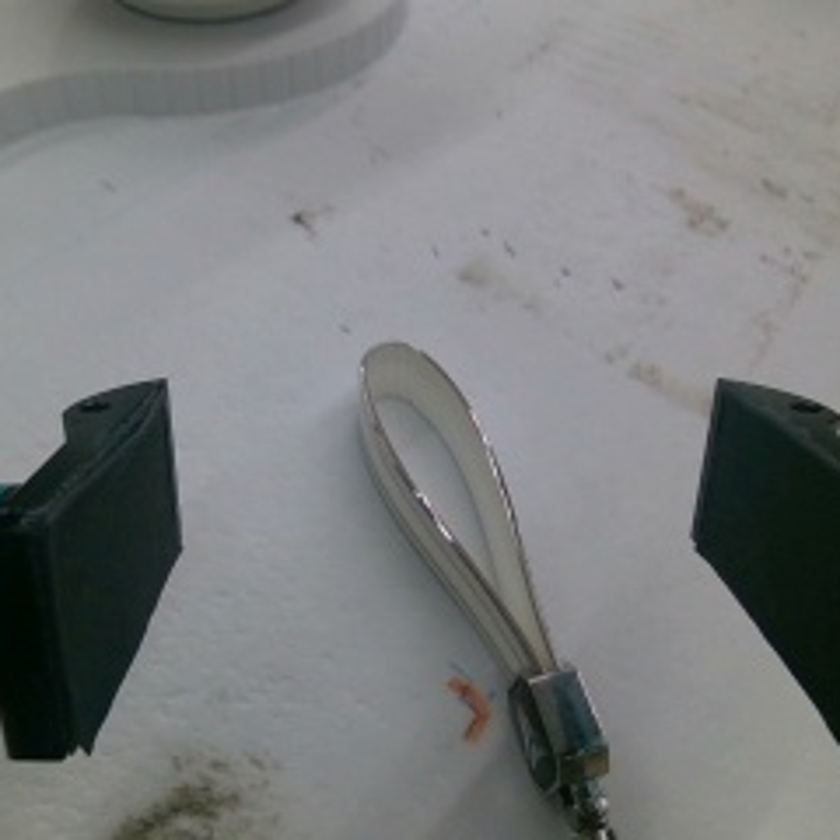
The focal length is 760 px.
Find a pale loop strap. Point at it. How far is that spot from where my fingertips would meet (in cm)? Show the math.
Where the fingertips would meet: at (436, 470), depth: about 11.4 cm
Pale loop strap: at (488, 582), depth: about 13.4 cm
Forward = object depth - fingertip depth = 13.4 - 11.4 = 2.0 cm
Right of the fingertips: about 1.1 cm
Down from the fingertips: about 2.1 cm
Straight-line distance = sqrt(forward^2 + right^2 + down^2) = sqrt(2.0^2 + 1.1^2 + 2.1^2) = 3.1 cm
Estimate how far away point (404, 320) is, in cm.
19.3
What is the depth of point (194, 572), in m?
0.149
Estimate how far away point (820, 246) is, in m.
0.217
